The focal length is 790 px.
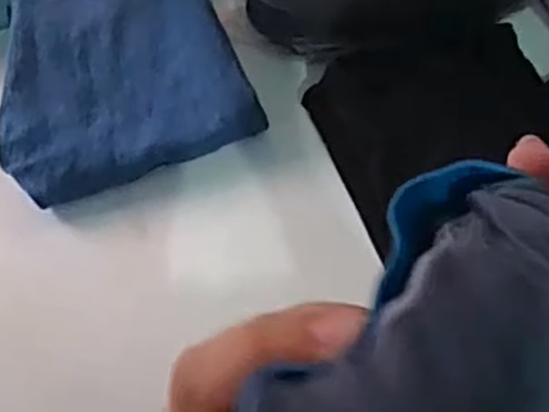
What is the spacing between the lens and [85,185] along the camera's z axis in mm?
692

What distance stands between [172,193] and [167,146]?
0.043 m

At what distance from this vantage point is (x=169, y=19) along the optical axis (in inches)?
28.84

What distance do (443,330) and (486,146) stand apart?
572 millimetres

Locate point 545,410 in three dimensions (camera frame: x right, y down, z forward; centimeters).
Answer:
(5.4, 4.0, 16.2)

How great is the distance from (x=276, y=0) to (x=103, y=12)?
0.555 feet

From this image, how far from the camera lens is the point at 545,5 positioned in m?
0.766

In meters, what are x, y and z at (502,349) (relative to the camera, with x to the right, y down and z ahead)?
(0.044, 0.028, 0.157)

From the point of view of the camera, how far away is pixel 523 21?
0.757 meters

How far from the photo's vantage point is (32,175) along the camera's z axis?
684 mm

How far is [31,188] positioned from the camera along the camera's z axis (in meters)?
0.686

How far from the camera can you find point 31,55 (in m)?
0.726

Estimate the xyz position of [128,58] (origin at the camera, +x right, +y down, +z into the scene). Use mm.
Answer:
(-135, -138, 728)

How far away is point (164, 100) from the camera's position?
2.345 feet

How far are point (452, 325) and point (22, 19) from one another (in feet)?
2.195

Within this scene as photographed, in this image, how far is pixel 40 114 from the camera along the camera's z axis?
2.300 ft

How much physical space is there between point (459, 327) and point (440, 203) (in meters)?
0.039
